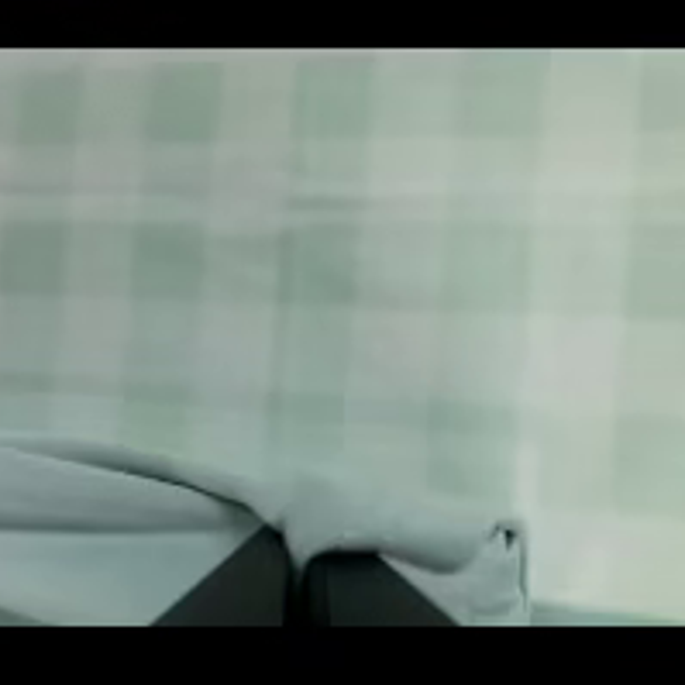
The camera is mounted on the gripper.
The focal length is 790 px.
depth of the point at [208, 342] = 40 centimetres
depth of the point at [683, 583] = 34 centimetres
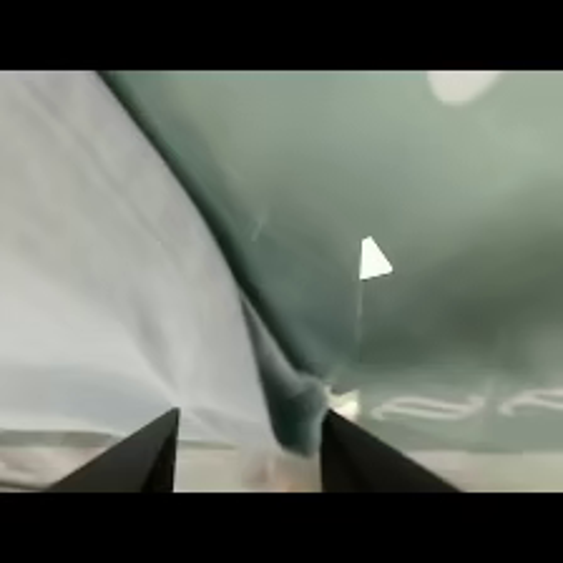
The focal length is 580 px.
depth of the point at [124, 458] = 15 centimetres
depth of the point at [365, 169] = 13 centimetres
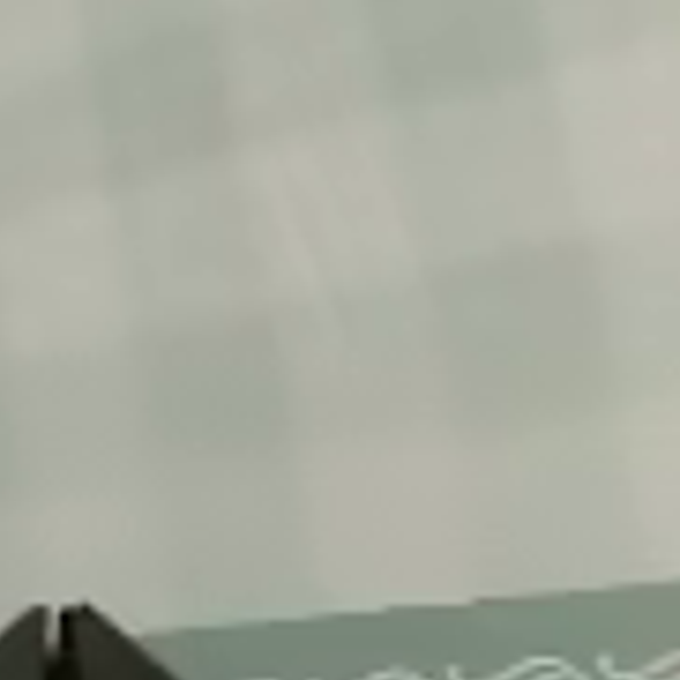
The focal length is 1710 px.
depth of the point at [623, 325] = 41 centimetres
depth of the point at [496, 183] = 42 centimetres
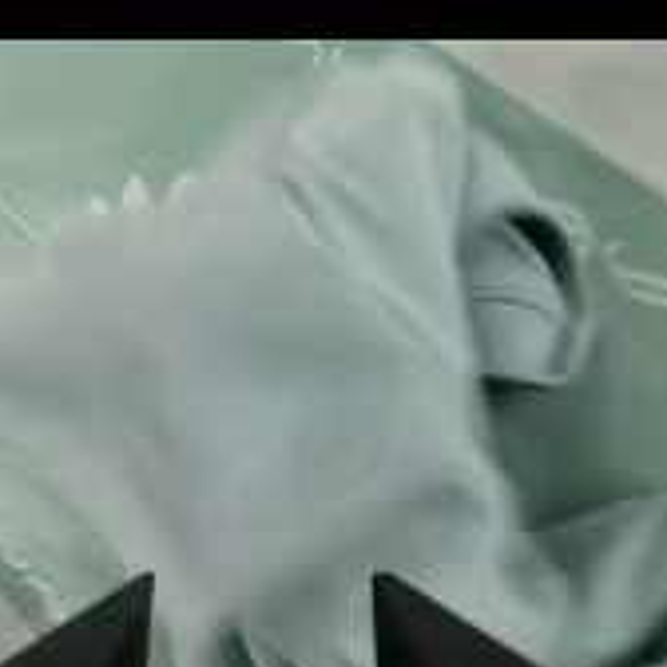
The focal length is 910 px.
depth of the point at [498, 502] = 28 centimetres
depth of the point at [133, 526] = 34 centimetres
